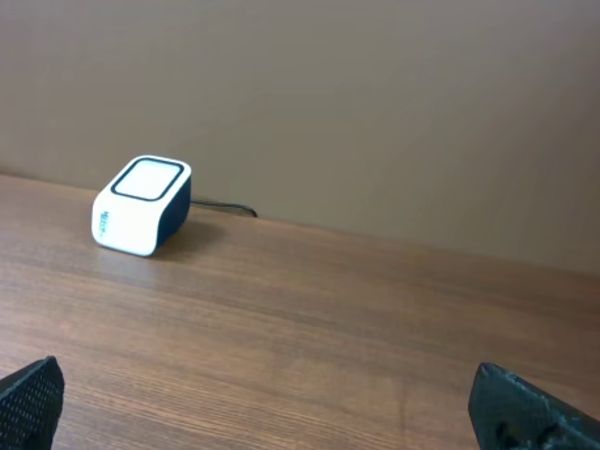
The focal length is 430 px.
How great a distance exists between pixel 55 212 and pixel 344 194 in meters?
0.41

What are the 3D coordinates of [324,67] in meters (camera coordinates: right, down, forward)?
(0.031, -0.204, 0.552)

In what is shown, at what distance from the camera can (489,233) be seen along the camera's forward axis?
2.039 feet

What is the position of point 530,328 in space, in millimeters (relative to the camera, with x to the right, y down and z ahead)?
(248, 113, 476)

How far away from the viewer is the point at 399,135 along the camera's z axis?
1.897 feet

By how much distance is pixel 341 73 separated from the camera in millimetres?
553

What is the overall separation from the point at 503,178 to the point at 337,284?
276 millimetres

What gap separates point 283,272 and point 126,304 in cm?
18.3

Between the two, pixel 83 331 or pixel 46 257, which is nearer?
pixel 83 331

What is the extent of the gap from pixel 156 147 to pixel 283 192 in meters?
0.20

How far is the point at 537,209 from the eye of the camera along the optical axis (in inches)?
23.61

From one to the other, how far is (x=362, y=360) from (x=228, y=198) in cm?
34.9

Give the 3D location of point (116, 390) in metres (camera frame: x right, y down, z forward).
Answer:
(-0.140, 0.126, 0.312)

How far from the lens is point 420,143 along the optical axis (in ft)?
1.90

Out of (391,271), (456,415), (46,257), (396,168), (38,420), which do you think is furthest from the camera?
(396,168)

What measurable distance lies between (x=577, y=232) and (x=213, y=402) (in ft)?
1.78

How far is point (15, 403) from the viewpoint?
0.07 meters

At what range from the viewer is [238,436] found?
0.29 meters

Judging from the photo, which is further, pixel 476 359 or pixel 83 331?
pixel 476 359

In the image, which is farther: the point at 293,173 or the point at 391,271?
the point at 293,173

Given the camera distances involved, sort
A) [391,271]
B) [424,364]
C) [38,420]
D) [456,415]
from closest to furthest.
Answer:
[38,420] < [456,415] < [424,364] < [391,271]

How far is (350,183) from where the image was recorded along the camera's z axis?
61.5cm

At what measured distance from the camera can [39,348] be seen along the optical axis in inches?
13.25
